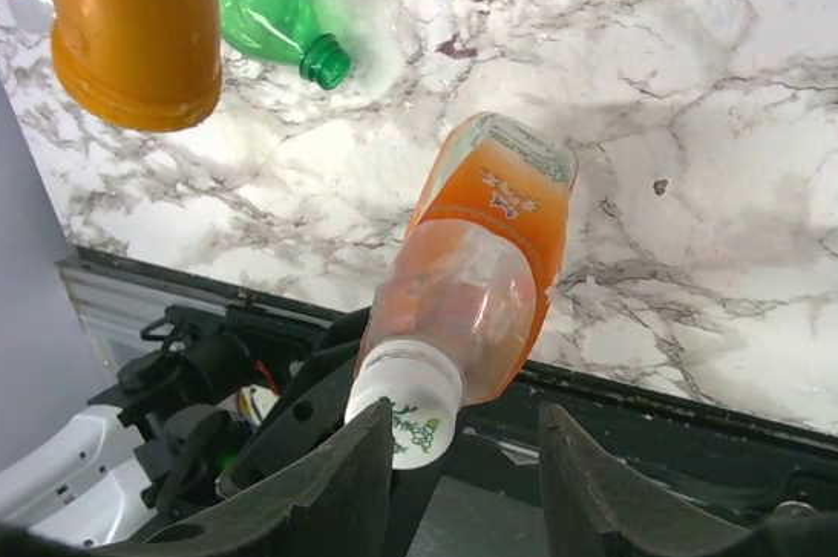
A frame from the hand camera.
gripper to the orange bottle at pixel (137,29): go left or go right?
Left, that's it.
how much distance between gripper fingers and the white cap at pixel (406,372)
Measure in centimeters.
2.2 cm.
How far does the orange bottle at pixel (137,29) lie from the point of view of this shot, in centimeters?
The camera is 7.4 cm from the orange bottle at pixel (137,29).
